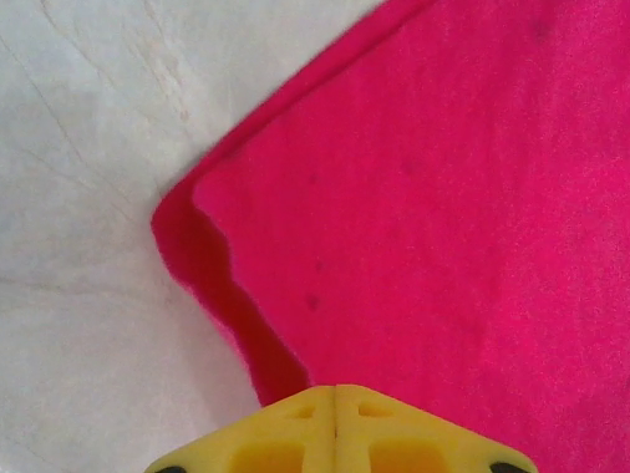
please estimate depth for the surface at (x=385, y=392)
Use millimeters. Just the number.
266
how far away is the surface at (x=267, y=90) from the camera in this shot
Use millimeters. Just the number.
205
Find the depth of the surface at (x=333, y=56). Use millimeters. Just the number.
216
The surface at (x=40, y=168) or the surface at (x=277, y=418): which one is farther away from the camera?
surface at (x=40, y=168)
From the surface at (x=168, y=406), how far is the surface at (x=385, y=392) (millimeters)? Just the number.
115
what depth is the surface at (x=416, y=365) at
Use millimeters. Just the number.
272
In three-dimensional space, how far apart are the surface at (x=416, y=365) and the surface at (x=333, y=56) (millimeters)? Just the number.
169
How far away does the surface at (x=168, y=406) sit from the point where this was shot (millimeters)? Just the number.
213
